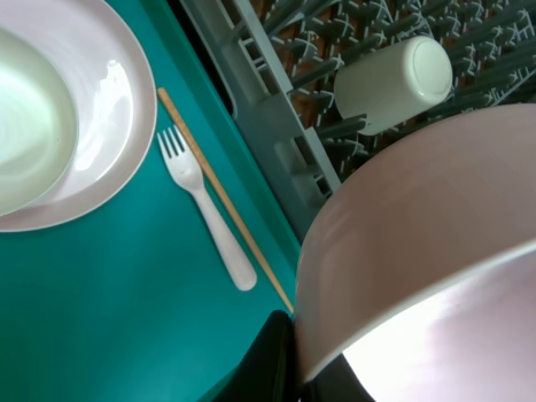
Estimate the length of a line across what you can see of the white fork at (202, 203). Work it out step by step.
Actual size ≈ 15.9 cm
Edge pixels: (164, 131), (248, 290)
Size in the image = √((248 - 164)² + (290 - 131)²) = 180 px
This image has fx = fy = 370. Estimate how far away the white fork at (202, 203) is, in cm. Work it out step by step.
Distance = focal length · actual size / size in the image = 370 · 15.9 / 180 = 32.7 cm
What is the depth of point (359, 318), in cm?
6.5
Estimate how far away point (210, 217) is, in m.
0.327
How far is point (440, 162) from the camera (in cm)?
7.7
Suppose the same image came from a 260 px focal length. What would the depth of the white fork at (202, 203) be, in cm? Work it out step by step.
Distance = focal length · actual size / size in the image = 260 · 15.9 / 180 = 23.0 cm
